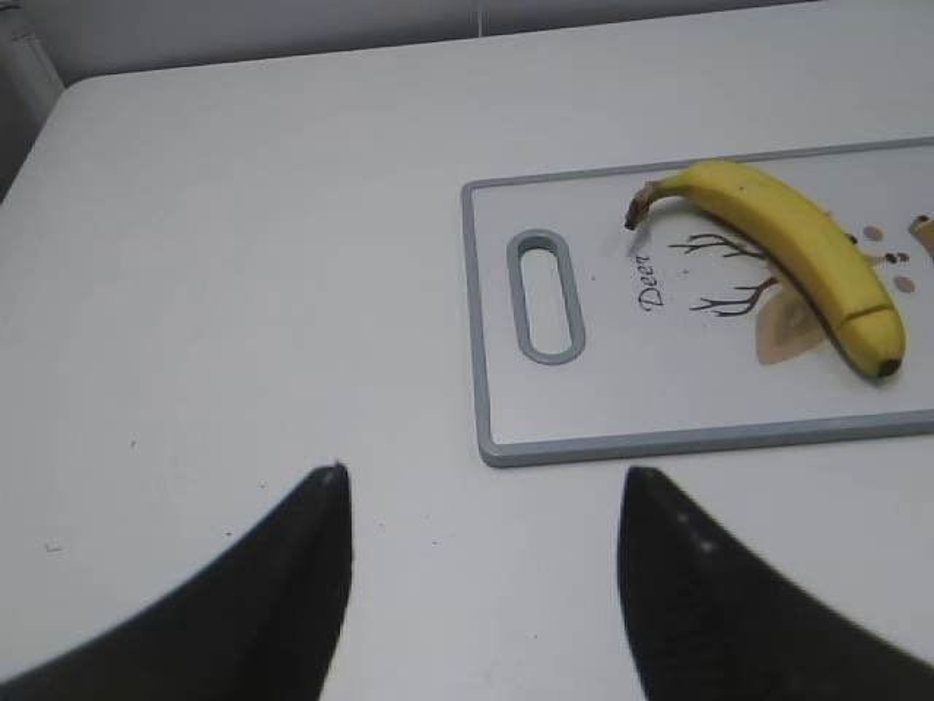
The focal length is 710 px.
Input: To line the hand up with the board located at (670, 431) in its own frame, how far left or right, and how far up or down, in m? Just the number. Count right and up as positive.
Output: [0.102, -0.112]
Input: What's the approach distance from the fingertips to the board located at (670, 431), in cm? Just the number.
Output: 23.6
